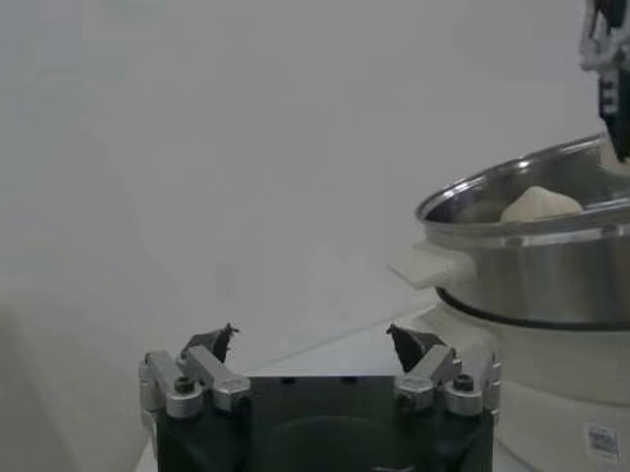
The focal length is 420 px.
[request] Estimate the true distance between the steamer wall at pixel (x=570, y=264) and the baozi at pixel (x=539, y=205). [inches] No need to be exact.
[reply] Between the steamer wall at pixel (x=570, y=264) and the baozi at pixel (x=539, y=205), the distance is 7 inches.
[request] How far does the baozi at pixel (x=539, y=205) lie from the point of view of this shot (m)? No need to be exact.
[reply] The range from the camera to the baozi at pixel (x=539, y=205) is 0.41 meters.
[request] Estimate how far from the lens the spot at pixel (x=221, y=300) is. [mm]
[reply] The spot at pixel (x=221, y=300) appears at a camera distance of 687 millimeters.
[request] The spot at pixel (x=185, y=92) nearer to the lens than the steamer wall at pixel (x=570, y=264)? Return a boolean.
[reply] False
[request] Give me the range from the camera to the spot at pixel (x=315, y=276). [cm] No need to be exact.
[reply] The camera is separated from the spot at pixel (x=315, y=276) by 70 centimeters.
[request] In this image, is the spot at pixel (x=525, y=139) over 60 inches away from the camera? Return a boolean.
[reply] False
